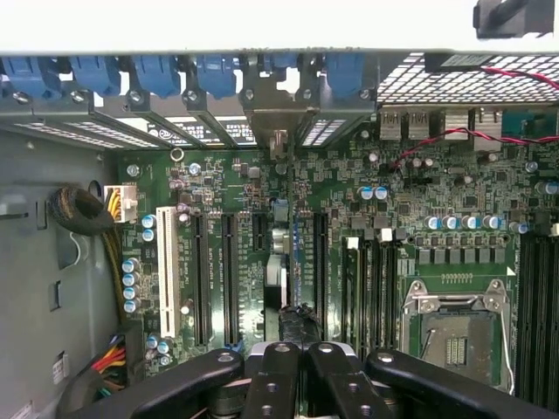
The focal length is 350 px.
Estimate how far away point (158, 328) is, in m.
0.234
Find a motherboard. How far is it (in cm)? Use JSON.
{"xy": [400, 253], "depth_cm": 23.5}
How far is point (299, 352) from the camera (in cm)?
11.0
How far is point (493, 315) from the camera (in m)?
0.236
